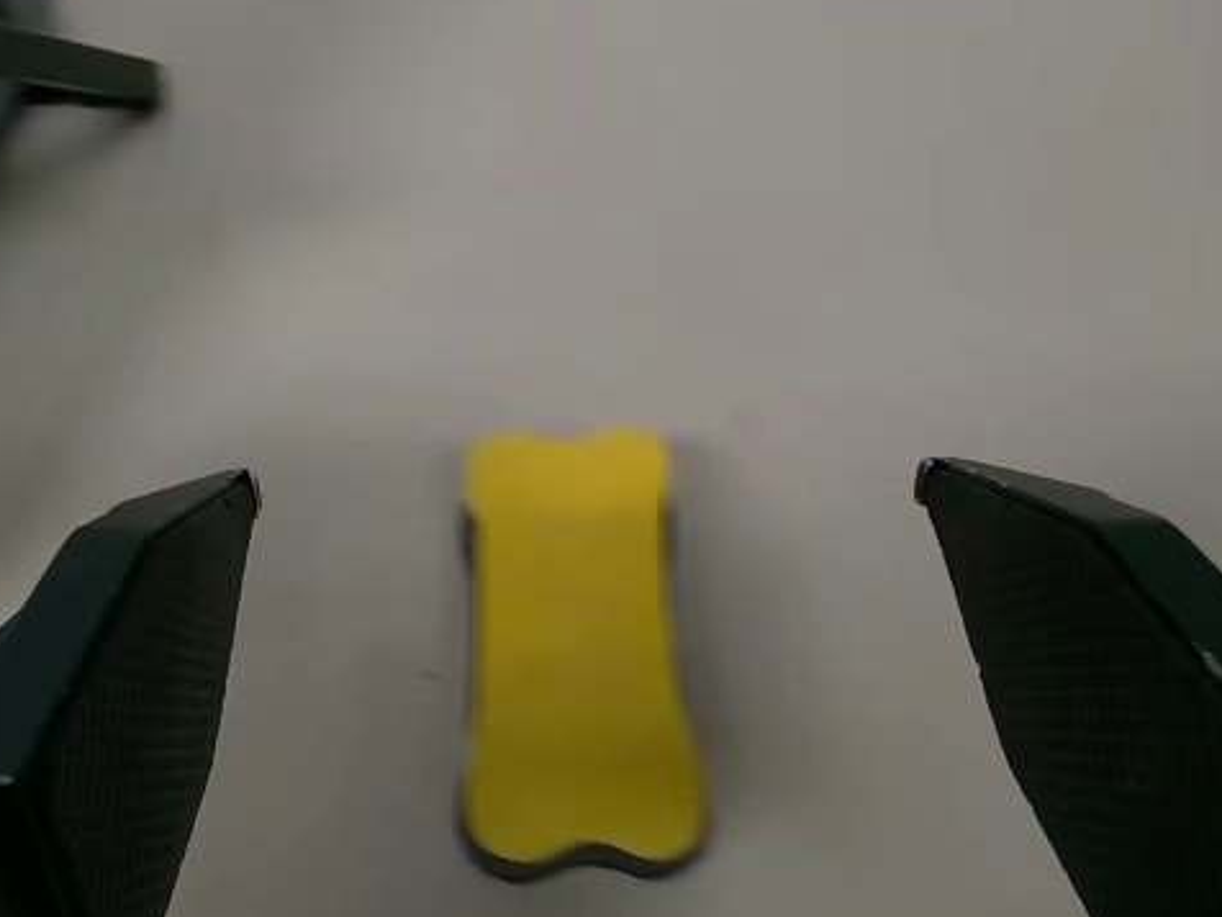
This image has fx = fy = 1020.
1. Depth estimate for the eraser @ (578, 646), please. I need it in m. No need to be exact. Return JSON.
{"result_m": 0.15}
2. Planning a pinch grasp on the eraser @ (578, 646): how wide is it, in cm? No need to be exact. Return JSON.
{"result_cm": 3}
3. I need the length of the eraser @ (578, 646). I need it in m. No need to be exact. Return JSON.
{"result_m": 0.06}
